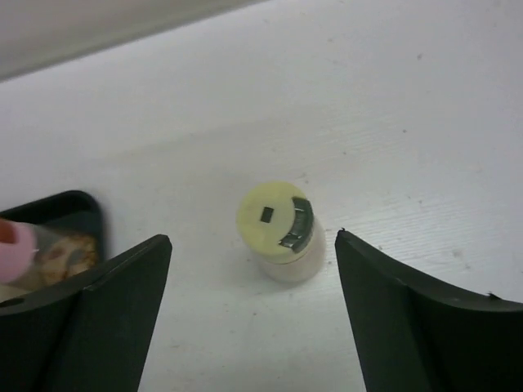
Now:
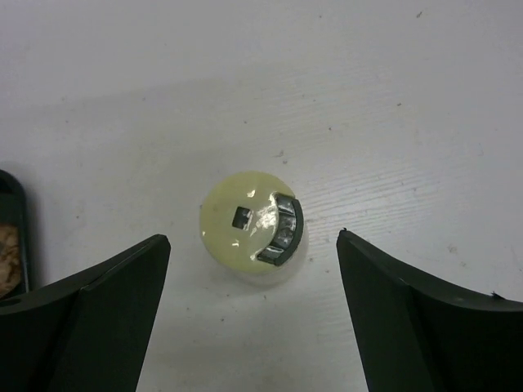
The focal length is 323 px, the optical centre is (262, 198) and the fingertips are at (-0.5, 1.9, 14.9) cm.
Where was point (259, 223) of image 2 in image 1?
[280, 218]
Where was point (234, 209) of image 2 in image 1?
[262, 208]
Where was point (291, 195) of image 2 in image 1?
[304, 198]
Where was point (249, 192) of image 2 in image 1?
[273, 196]
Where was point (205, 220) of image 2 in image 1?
[240, 216]
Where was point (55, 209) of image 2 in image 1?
[122, 223]
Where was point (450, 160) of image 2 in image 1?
[452, 177]
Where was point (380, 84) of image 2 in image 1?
[387, 116]
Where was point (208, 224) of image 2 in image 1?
[243, 220]
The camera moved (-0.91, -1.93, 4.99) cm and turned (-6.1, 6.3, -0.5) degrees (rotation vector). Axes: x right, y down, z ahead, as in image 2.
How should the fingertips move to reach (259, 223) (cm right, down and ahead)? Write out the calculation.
Match in image 1: (280, 218)
Lens distortion: small
With the camera's turn undone = (280, 218) rotated by (6.1, -6.3, 0.5) degrees = (244, 184)
Shift in y = 184 - 223 = -39 px
Pixels from centre = 184 - 198 = -14 px
Depth = (focal length * move down - pixels from centre * move ahead) / shift = (323 * (-1.93) - (-14) * 4.99) / (-39) = (-623.39 - (-69.86)) / (-39) = -553.53 / (-39) = 14.2 cm
Right of the camera = (x - centre x) * depth / focal length = (259 - 262) * 14.2 / 323 = -0.1 cm
Down from the camera = (y - centre y) * depth / focal length = (223 - 198) * 14.2 / 323 = 1.1 cm
Offset = (right, down, depth) - fingertips = (-0.1, 1.1, 14.2) - (-0.5, 1.9, 14.9) = (0.4, -0.8, -0.7) cm
Between the fingers? maybe
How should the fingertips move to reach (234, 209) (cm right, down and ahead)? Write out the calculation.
Match in image 1: (262, 208)
Lens distortion: small
With the camera's turn undone = (262, 208) rotated by (6.1, -6.3, 0.5) degrees = (226, 173)
Shift in y = 173 - 209 = -36 px
Pixels from centre = 173 - 198 = -25 px
Depth = (focal length * move down - pixels from centre * move ahead) / shift = (323 * (-1.93) - (-25) * 4.99) / (-36) = (-623.39 - (-124.75)) / (-36) = -498.64 / (-36) = 13.9 cm
Right of the camera = (x - centre x) * depth / focal length = (234 - 262) * 13.9 / 323 = -1.2 cm
Down from the camera = (y - centre y) * depth / focal length = (209 - 198) * 13.9 / 323 = 0.5 cm
Offset = (right, down, depth) - fingertips = (-1.2, 0.5, 13.9) - (-0.5, 1.9, 14.9) = (-0.7, -1.4, -1.0) cm
Between the fingers? no
